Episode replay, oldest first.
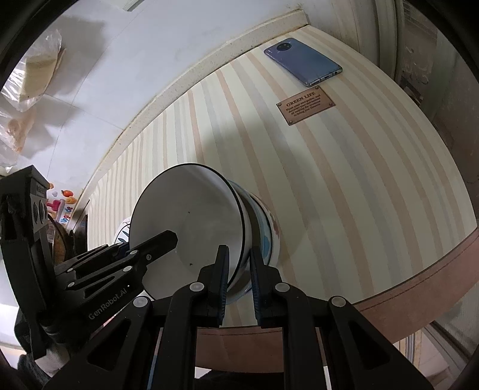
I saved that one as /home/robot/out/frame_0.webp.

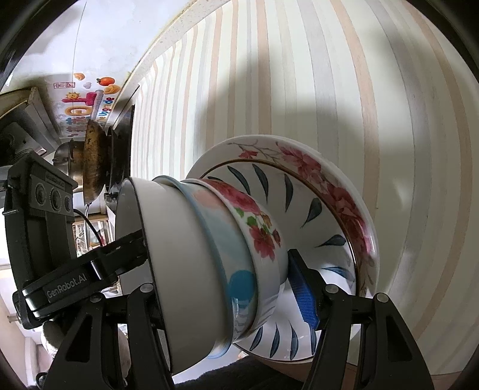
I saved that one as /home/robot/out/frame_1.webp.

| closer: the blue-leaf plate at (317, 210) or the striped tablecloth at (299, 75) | blue-leaf plate |
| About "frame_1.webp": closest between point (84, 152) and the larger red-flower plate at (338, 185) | larger red-flower plate at (338, 185) |
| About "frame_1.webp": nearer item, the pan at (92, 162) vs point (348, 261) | point (348, 261) |
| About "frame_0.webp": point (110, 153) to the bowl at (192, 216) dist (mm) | 470 |
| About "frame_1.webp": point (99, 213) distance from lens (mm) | 1011 |
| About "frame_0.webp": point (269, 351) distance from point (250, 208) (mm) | 183 |
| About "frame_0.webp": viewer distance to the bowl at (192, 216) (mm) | 184 |
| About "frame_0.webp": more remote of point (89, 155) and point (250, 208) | point (89, 155) |
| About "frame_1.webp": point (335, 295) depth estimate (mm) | 69 |
